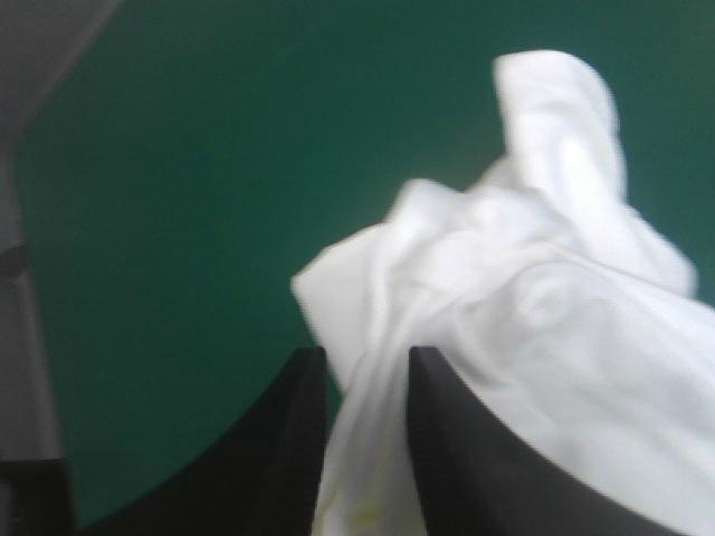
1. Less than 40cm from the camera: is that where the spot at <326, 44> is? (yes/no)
Yes
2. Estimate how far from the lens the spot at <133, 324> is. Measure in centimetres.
36cm
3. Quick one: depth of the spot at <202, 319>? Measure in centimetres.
33cm
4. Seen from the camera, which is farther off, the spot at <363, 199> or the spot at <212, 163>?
The spot at <212, 163>
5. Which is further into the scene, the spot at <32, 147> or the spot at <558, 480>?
The spot at <32, 147>
